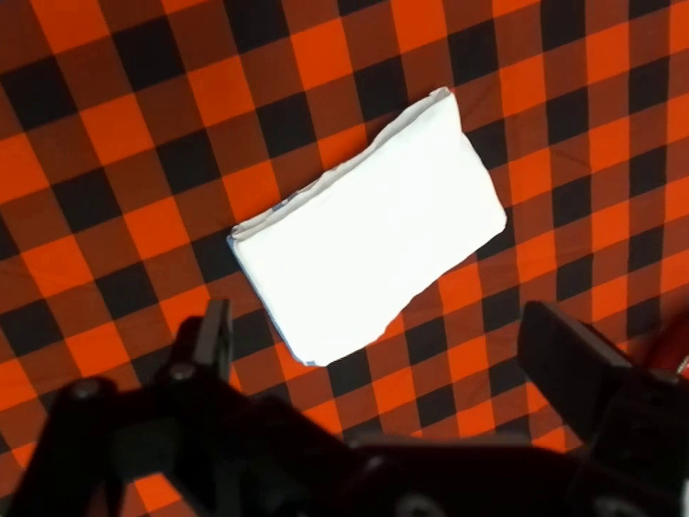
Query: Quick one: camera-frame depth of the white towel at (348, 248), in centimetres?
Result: Estimated at 44.2 centimetres.
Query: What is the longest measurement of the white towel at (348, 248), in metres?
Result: I'd say 0.218 metres.
